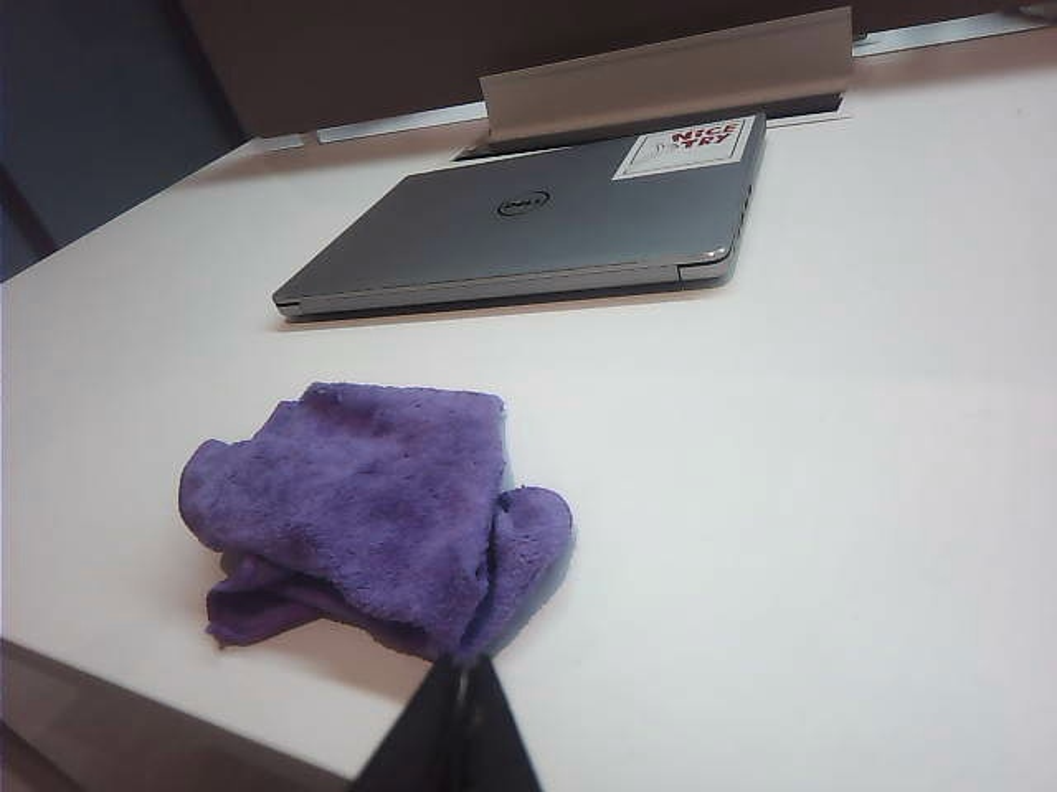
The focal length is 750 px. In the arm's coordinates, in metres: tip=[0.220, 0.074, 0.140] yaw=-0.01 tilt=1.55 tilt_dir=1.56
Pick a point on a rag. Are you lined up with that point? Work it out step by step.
Rag: pixel (372, 513)
Going straight down, the gripper lands: below the image
Gap right in the image: about -0.083 m
Gap up in the image: about 0.152 m
Image right, in the arm's axes = (cos(yaw), sin(yaw)) = (cos(-0.01), sin(-0.01)) = (1.000, -0.010)
Image up, in the arm's axes = (-sin(yaw), cos(yaw)) = (0.010, 1.000)
Move = gap right * image right + gap up * image up = -0.083 * (1.000, -0.010) + 0.152 * (0.010, 1.000) = (-0.081, 0.153) m
Goal = tip + move = (0.220, 0.074) + (-0.081, 0.153) = (0.139, 0.227) m
Length of the move = sqrt((-0.081)^2 + 0.153^2) = 0.173 m
Lined up (within 0.02 m)? 0.173 >= 0.02, so no
